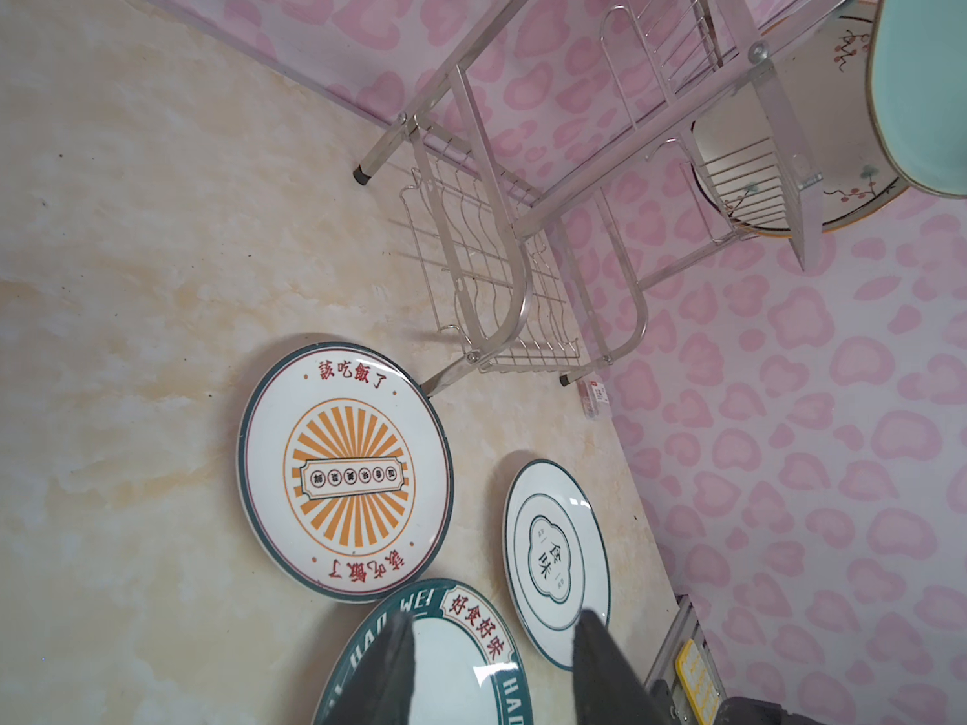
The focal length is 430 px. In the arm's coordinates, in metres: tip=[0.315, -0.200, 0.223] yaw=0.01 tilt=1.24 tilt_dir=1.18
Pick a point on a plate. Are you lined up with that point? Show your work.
Plate: at (341, 450)
Spot straight below the gripper: (154, 678)
Gap right in the picture ≈ 0.069 m
Gap up in the picture ≈ 0.137 m
Picture right, in the arm's axes = (cos(yaw), sin(yaw)) = (cos(0.01), sin(0.01)) = (1.000, 0.010)
Picture up, in the arm's axes = (-sin(yaw), cos(yaw)) = (-0.010, 1.000)
Move = gap right · picture right + gap up · picture up = 0.069 · (1.000, 0.010) + 0.137 · (-0.010, 1.000) = (0.068, 0.138) m
Goal = tip + move = (0.315, -0.200) + (0.068, 0.138) = (0.383, -0.062) m
Distance to move = √(0.068² + 0.138²) = 0.154 m
Lined up (within 0.02 m)? 0.154 ≥ 0.02, so no
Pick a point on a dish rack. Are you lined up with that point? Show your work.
Dish rack: at (505, 240)
Spot straight below the gripper: (154, 678)
Gap right in the picture ≈ 0.095 m
Gap up in the picture ≈ 0.266 m
Picture right, in the arm's axes = (cos(yaw), sin(yaw)) = (cos(0.01), sin(0.01)) = (1.000, 0.010)
Picture up, in the arm's axes = (-sin(yaw), cos(yaw)) = (-0.010, 1.000)
Move = gap right · picture right + gap up · picture up = 0.095 · (1.000, 0.010) + 0.266 · (-0.010, 1.000) = (0.092, 0.267) m
Goal = tip + move = (0.315, -0.200) + (0.092, 0.267) = (0.407, 0.067) m
Distance to move = √(0.092² + 0.267²) = 0.282 m
Lined up (within 0.02 m)? 0.282 ≥ 0.02, so no
